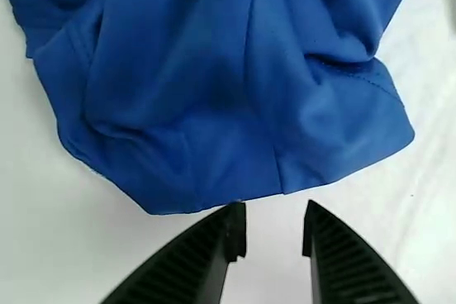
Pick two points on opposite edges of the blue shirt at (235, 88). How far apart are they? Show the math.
True size ≈ 14.8 cm
Opposite edges: (45, 88), (395, 88)
Apparent size = 395 - 45 = 350 px
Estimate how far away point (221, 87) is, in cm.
14.3
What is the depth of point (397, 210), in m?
0.197
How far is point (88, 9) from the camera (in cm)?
15.0
